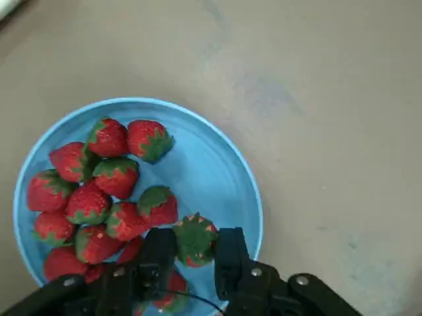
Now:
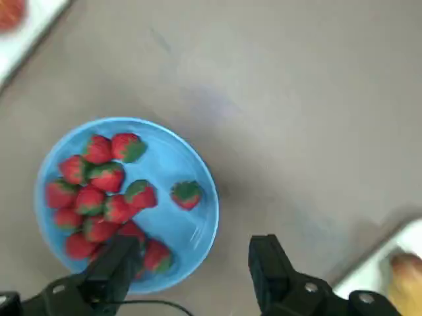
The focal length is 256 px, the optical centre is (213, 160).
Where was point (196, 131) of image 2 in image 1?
[240, 130]
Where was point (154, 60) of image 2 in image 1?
[197, 30]
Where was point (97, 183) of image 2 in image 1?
[102, 183]
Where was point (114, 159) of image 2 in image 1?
[129, 154]
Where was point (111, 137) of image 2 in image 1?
[127, 124]
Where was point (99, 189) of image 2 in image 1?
[104, 192]
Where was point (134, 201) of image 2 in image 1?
[150, 214]
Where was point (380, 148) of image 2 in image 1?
out of view
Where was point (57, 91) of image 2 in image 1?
[61, 54]
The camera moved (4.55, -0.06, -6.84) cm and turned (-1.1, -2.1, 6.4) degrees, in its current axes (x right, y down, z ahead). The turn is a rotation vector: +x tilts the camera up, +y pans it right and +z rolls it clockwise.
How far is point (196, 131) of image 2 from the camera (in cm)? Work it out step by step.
Same point in image 1: (240, 130)
Lens distortion: small
With the camera's turn undone = (240, 130) rotated by (1.1, 2.1, -6.4) degrees = (246, 122)
Shift in x = 246 - 196 = 50 px
Pixels from centre = 246 - 213 = 33 px
Depth = (focal length × move right - pixels from centre × move ahead) / shift = (256 × 4.55 - 33 × (-6.84)) / 50 = (1164.8 - (-225.72)) / 50 = 1390.52 / 50 = 27.8 cm
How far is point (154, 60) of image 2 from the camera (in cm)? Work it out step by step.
Same point in image 1: (197, 30)
Lens distortion: small
With the camera's turn undone = (197, 30) rotated by (1.1, 2.1, -6.4) degrees = (192, 26)
Shift in x = 192 - 154 = 38 px
Pixels from centre = 192 - 213 = -21 px
Depth = (focal length × move right - pixels from centre × move ahead) / shift = (256 × 4.55 - (-21) × (-6.84)) / 38 = (1164.8 - 143.64) / 38 = 1021.16 / 38 = 26.9 cm
